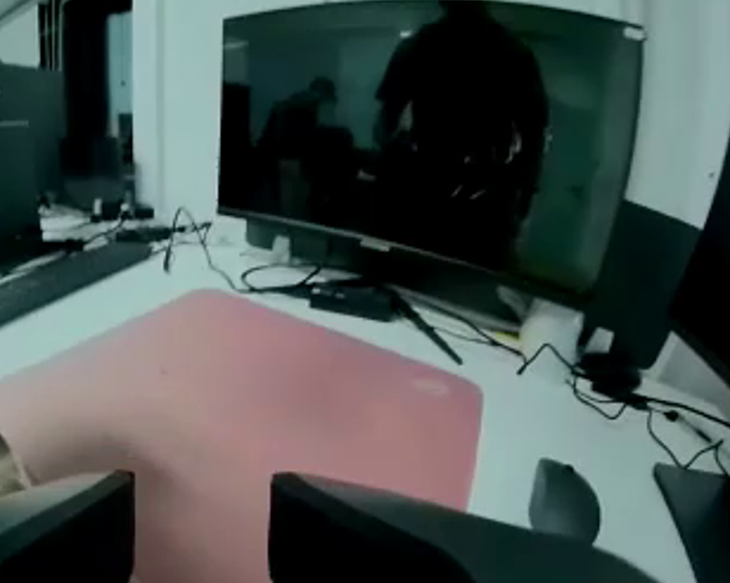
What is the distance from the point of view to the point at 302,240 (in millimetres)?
704

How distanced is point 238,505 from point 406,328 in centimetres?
39.0

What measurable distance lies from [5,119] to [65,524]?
2.872ft

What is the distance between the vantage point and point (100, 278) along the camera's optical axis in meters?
0.496

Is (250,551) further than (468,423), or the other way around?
(468,423)

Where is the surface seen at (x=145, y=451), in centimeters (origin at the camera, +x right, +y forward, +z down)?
(-17.3, 24.4, 13.9)

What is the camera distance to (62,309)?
1.272 ft

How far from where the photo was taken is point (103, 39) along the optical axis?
99.4 centimetres

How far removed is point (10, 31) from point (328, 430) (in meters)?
2.265

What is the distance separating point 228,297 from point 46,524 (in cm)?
52.1

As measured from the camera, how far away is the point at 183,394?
319 mm

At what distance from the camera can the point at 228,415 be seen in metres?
0.315

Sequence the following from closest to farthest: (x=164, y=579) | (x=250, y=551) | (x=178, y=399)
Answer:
(x=164, y=579) < (x=250, y=551) < (x=178, y=399)

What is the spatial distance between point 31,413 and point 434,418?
413 mm

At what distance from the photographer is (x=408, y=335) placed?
1.838ft

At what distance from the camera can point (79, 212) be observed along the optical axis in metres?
0.860

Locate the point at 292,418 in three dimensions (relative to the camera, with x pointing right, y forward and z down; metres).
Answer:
(-0.065, 0.338, 0.124)

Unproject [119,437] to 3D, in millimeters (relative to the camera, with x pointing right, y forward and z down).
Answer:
(-202, 245, 132)

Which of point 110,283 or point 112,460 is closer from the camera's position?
point 112,460

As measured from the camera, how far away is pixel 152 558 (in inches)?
6.84

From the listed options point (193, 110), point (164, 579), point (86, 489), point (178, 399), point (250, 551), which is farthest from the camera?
point (193, 110)

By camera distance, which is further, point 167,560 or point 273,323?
point 273,323

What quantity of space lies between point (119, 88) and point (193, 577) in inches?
61.42
